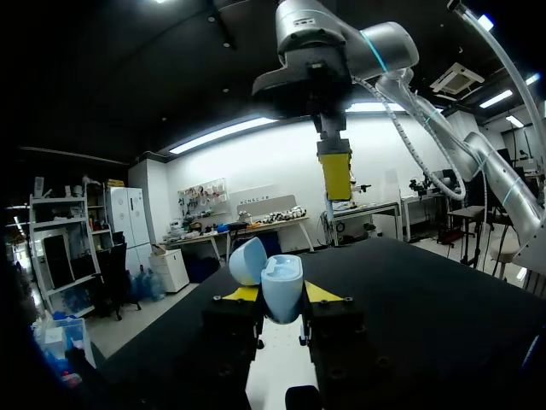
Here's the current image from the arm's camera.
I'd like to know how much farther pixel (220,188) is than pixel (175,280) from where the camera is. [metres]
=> Pixel (220,188) sits 1.02 m further back.
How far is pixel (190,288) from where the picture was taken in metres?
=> It's roughly 2.34 m from the lens.
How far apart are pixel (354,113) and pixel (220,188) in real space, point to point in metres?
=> About 2.97 m apart.
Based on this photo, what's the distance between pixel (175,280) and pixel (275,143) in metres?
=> Roughly 2.88 m.
